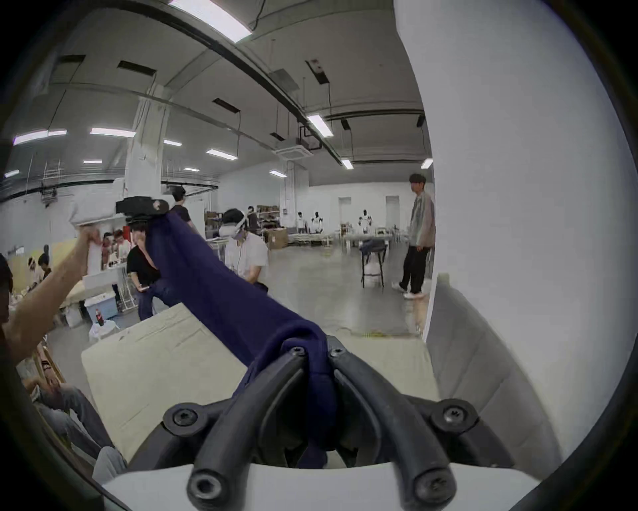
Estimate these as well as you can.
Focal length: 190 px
the camera and the spot at pixel x=434, y=281 less than 2 m apart?
yes
the camera and the spot at pixel x=228, y=118 less than 3 m apart?
no
the camera and the spot at pixel x=168, y=341 less than 2 m apart?
yes
the camera and the spot at pixel x=389, y=270 less than 2 m apart?
no
the camera and the spot at pixel x=386, y=120 less than 4.2 m apart?
no
the camera and the spot at pixel x=461, y=179 less than 1.2 m apart?
yes
What distance separates the spot at pixel x=386, y=120 from the spot at pixel x=434, y=281? No need to be exact.
approximately 8.0 m
